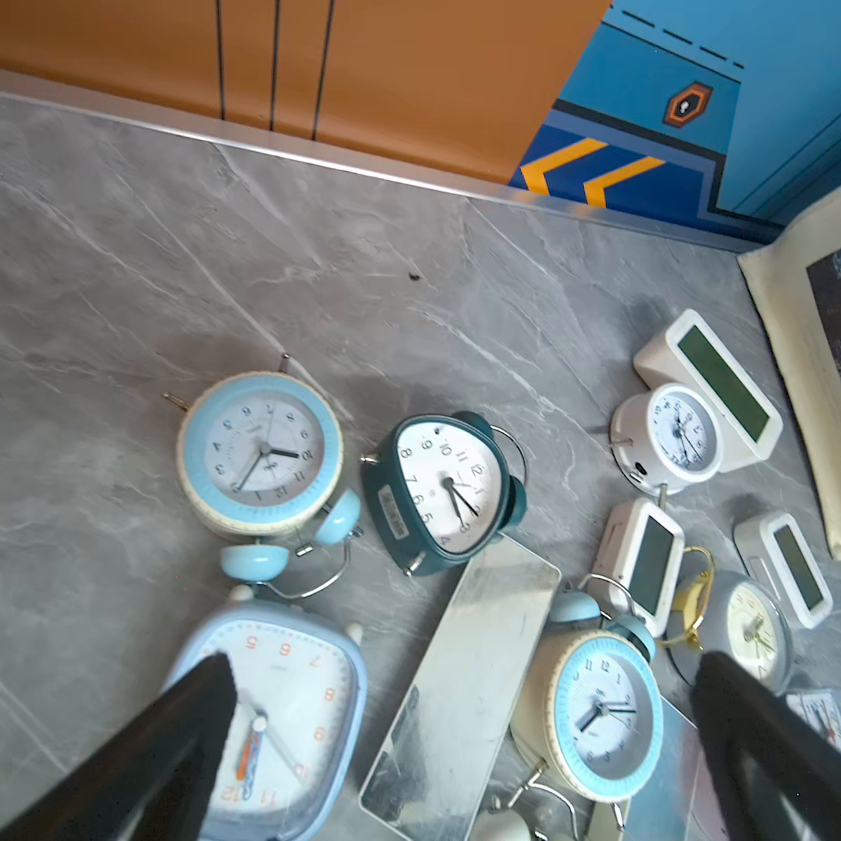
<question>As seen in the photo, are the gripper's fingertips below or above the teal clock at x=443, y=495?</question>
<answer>below</answer>
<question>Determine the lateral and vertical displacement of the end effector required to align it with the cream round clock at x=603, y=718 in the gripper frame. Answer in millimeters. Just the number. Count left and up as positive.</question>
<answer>-79, -191</answer>
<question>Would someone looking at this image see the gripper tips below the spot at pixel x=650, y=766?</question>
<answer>no</answer>
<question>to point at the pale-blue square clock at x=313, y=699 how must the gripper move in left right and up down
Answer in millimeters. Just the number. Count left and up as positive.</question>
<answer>77, -135</answer>
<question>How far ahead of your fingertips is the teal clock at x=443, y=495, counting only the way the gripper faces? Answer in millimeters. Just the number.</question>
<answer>173</answer>
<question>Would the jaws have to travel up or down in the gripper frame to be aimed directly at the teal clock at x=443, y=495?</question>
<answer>down</answer>
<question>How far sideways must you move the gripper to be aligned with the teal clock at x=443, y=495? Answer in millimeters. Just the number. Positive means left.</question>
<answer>16</answer>
